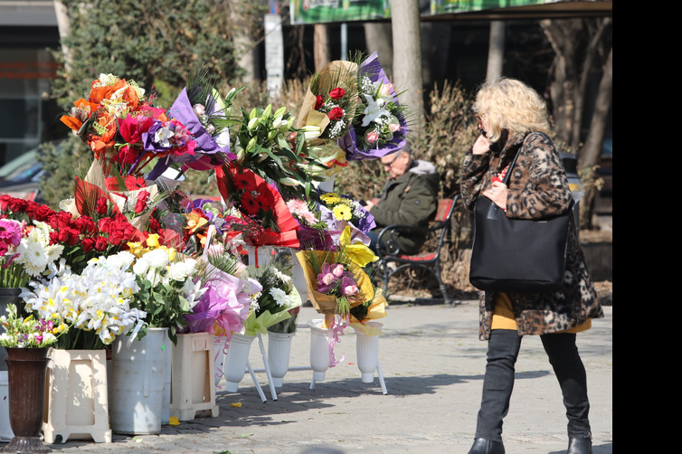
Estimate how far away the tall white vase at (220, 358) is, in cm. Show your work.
Edges: (216, 336), (219, 386)
Real size: about 28.3 cm
Apparent size = sqrt((219 - 216)^2 + (386 - 336)^2) = 50 px
Focal length: about 2160 px
Distance from the camera = focal length * real size / apparent size = 2160 * 28.3 / 50 = 1222.6 cm
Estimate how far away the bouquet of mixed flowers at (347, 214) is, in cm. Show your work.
Edges: (320, 198), (375, 224)
Real size: about 39.1 cm
Apparent size = sqrt((375 - 320)^2 + (224 - 198)^2) = 61 px
Distance from the camera = focal length * real size / apparent size = 2160 * 39.1 / 61 = 1384.5 cm
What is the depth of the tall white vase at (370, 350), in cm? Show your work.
Edges: (367, 322), (369, 383)
Real size: about 37.5 cm
Apparent size = sqrt((369 - 367)^2 + (383 - 322)^2) = 61 px
Distance from the camera = focal length * real size / apparent size = 2160 * 37.5 / 61 = 1327.9 cm
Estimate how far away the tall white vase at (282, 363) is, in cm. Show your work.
Edges: (281, 333), (277, 388)
Real size: about 33.3 cm
Apparent size = sqrt((281 - 277)^2 + (388 - 333)^2) = 55 px
Distance from the camera = focal length * real size / apparent size = 2160 * 33.3 / 55 = 1307.8 cm
